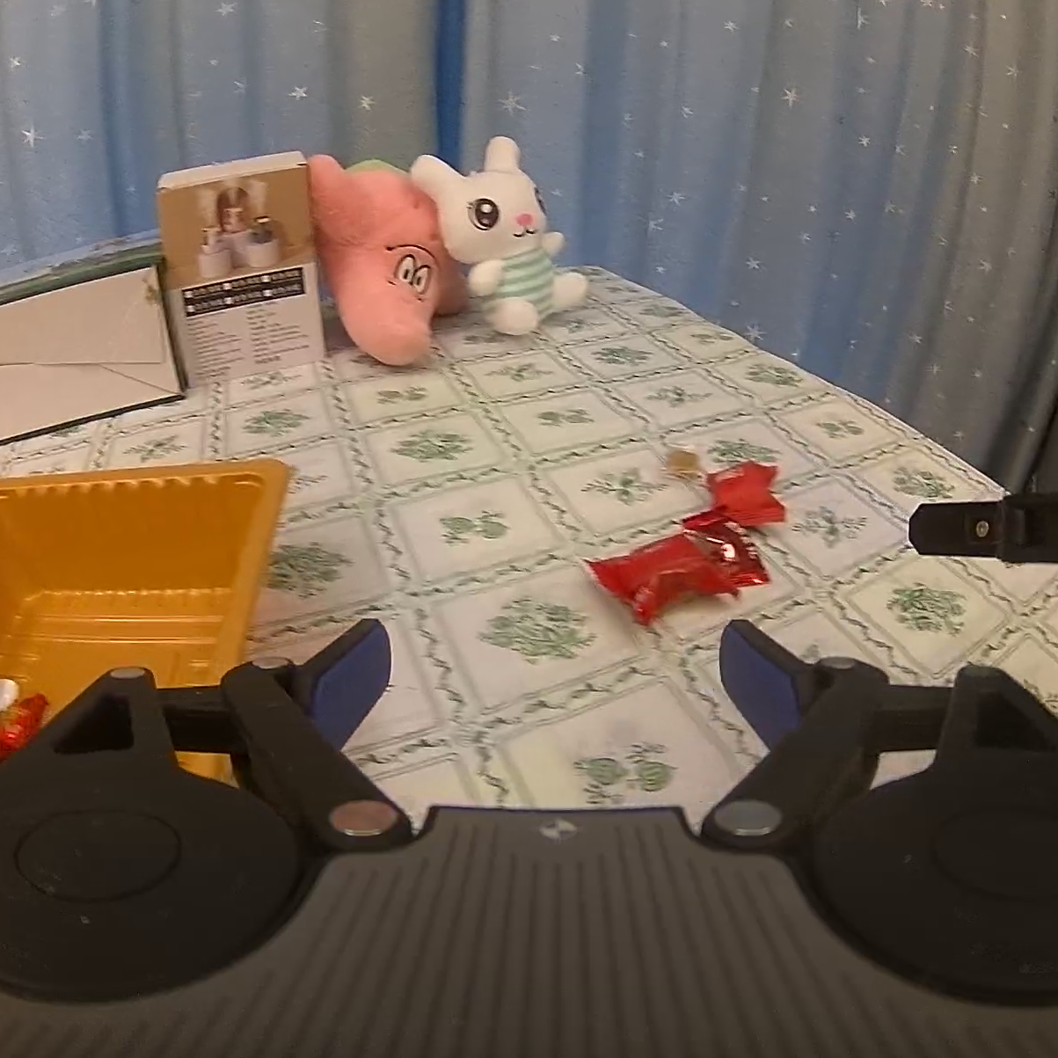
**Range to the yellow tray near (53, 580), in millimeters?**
299

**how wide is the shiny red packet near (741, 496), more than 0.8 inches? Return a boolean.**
true

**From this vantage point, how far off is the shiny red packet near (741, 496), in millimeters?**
378

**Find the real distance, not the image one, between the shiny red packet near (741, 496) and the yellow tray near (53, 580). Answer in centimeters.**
41.5

